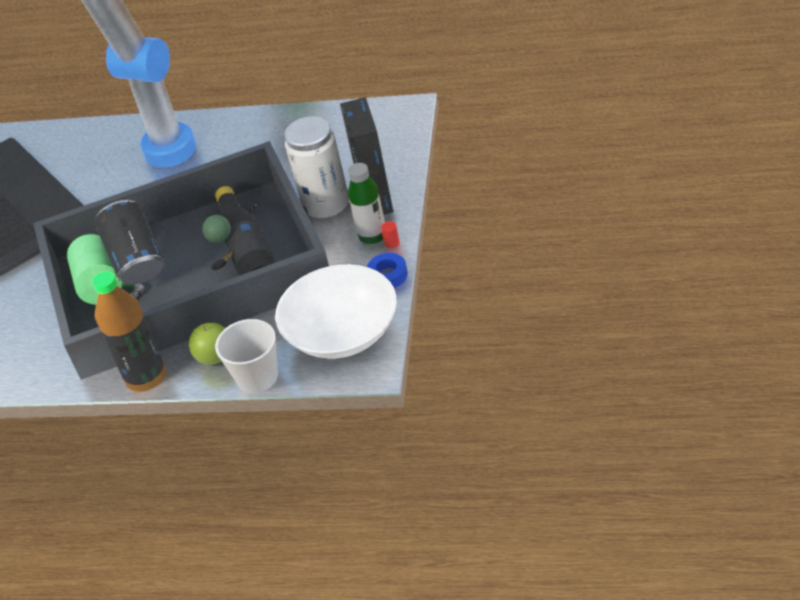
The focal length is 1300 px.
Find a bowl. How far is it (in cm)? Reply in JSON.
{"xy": [336, 311], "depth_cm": 193.0}
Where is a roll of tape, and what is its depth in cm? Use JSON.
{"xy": [393, 263], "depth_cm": 197.4}
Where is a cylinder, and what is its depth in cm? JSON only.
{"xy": [390, 234], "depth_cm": 199.5}
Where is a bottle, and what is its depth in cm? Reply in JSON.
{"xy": [365, 204], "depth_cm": 197.3}
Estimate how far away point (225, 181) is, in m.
2.14
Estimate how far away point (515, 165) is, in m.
3.08
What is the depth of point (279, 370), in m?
1.87
